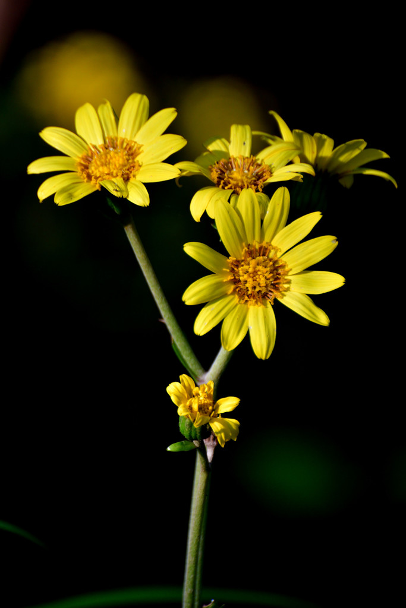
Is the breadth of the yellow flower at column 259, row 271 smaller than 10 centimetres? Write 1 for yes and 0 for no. 1
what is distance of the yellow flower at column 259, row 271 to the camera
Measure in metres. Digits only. 0.20
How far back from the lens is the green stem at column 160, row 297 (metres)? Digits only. 0.20
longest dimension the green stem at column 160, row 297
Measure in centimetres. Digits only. 5
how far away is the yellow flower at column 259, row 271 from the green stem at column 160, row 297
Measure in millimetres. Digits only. 30
